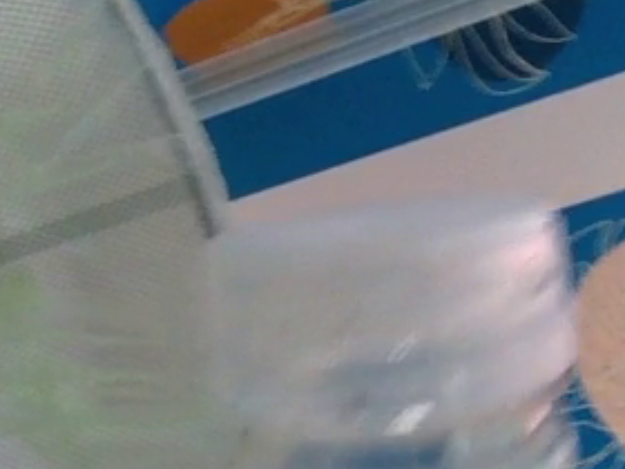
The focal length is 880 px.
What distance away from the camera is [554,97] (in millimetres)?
863

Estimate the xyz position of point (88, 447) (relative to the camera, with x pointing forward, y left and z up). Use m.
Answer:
(0.362, 0.094, -0.089)

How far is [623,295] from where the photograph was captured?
806 millimetres

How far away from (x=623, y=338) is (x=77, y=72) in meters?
0.592

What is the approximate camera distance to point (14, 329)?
396mm

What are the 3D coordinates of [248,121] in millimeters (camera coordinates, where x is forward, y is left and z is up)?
(937, 66, 116)

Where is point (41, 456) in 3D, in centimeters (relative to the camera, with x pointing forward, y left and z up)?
(36.4, 11.4, -9.4)

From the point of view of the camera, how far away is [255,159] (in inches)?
36.44

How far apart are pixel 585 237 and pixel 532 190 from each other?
68mm

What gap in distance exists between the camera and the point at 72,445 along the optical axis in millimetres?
365

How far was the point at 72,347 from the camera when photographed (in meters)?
0.388

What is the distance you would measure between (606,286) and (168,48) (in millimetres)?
478

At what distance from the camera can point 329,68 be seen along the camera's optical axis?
91.9cm

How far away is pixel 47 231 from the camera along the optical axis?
0.399 meters

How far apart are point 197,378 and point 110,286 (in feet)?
0.202

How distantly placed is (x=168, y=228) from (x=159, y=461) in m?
0.105

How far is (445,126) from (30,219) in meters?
0.558

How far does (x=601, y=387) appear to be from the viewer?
0.790 m
